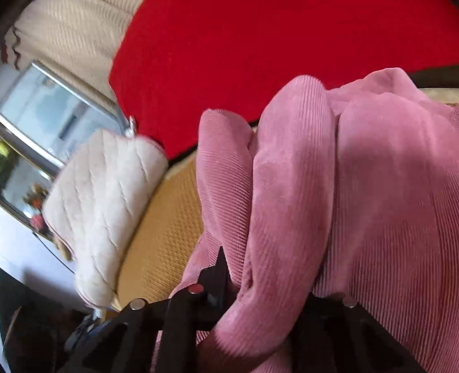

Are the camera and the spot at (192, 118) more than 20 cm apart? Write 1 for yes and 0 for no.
1

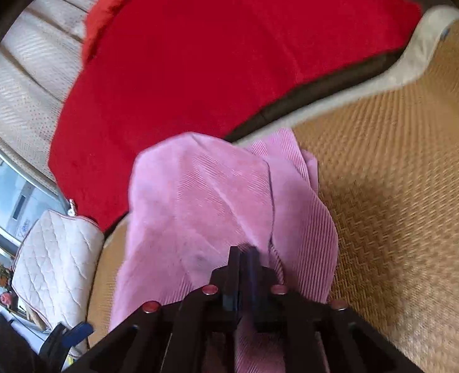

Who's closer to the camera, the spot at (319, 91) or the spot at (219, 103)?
the spot at (319, 91)

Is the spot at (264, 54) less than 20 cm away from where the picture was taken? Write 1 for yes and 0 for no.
0

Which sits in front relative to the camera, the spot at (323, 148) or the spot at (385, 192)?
the spot at (385, 192)

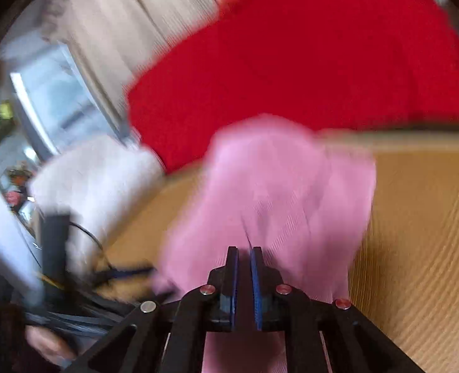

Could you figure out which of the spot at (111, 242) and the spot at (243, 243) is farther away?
the spot at (111, 242)

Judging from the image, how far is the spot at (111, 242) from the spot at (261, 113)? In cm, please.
61 cm

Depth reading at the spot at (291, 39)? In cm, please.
40 cm

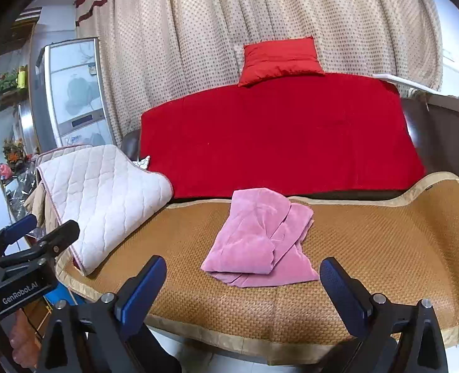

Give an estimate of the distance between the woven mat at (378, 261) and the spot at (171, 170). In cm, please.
97 cm

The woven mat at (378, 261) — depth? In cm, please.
35 cm

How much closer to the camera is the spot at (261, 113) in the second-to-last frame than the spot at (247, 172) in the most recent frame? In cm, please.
34 cm

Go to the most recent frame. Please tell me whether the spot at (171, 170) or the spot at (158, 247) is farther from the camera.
the spot at (171, 170)

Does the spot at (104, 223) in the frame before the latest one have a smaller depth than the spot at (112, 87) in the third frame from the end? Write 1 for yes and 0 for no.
0

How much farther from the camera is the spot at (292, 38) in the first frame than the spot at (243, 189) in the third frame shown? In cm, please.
4 cm

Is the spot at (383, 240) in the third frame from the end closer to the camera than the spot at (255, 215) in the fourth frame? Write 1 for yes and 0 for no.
1

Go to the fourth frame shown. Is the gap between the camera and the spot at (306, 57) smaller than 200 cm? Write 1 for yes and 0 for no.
1

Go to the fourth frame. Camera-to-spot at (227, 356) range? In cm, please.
51 cm

